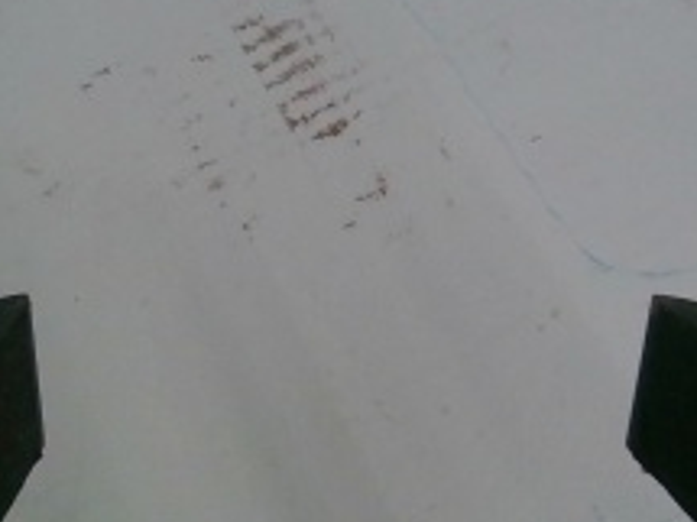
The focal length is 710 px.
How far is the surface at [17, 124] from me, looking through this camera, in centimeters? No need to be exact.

29 cm

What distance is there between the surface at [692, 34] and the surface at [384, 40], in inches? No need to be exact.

5 in

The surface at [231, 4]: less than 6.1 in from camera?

no

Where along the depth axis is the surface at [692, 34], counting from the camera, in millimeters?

335 mm

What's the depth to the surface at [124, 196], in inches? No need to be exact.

11 in

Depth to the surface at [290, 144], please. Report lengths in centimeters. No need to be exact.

30 cm

